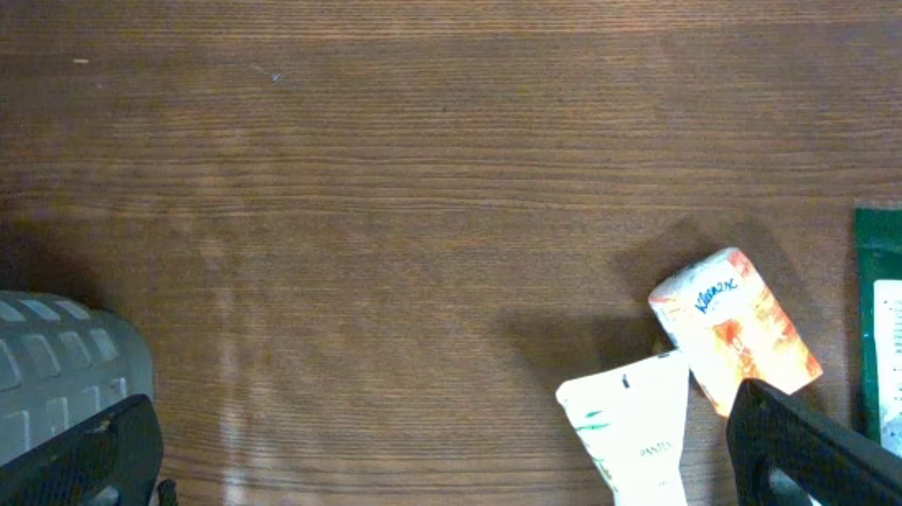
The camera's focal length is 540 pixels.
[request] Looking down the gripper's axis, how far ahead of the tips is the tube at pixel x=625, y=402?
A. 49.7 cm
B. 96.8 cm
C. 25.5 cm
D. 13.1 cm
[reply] D
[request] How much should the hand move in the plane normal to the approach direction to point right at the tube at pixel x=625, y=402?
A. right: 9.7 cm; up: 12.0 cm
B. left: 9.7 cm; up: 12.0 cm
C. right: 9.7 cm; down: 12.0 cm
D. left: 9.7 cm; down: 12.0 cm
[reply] C
